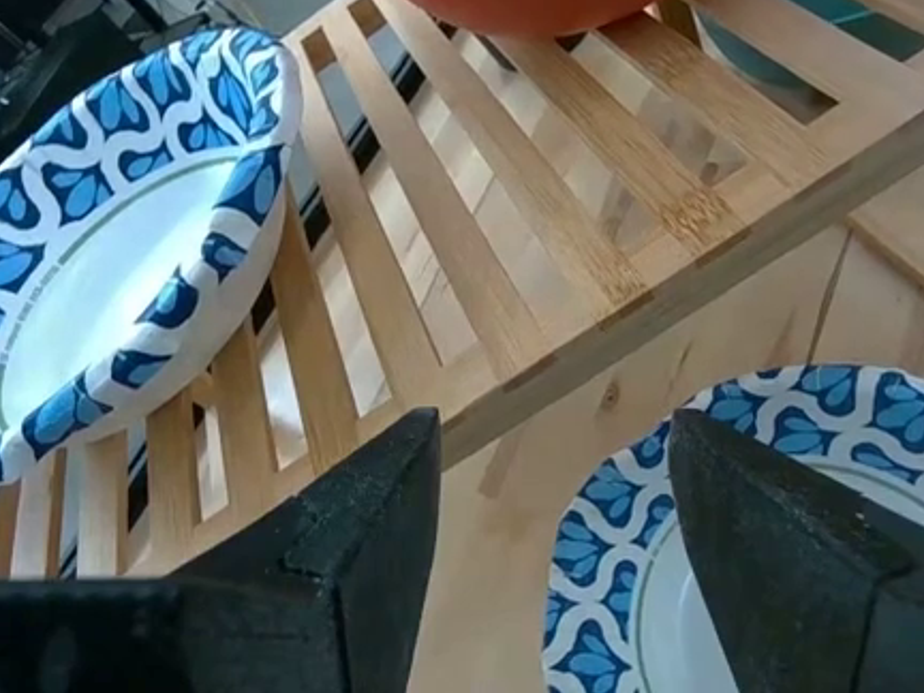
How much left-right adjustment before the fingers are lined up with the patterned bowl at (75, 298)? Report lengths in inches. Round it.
left 7 in
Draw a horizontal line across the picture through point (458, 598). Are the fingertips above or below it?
above
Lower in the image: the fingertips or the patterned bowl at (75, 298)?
the fingertips
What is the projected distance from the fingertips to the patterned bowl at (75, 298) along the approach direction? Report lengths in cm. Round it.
about 16 cm
